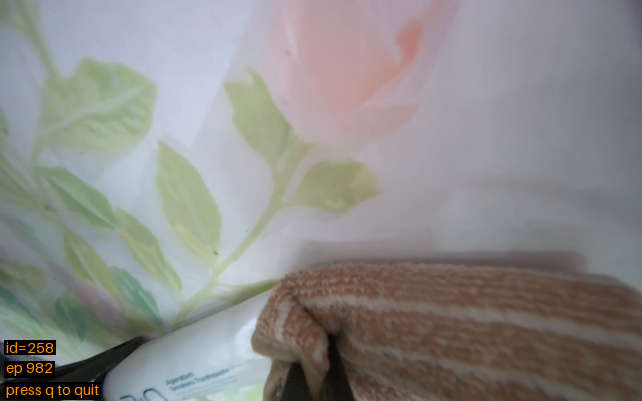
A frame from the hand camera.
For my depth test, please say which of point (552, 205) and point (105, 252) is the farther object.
Point (105, 252).

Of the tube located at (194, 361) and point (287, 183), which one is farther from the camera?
The tube located at (194, 361).

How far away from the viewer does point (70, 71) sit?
Approx. 7.6cm.

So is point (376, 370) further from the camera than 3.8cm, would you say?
Yes.

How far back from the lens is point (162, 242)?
Approx. 10.5cm.

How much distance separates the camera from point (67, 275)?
Approx. 14.0cm.

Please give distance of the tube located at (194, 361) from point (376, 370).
Approx. 8.5cm.

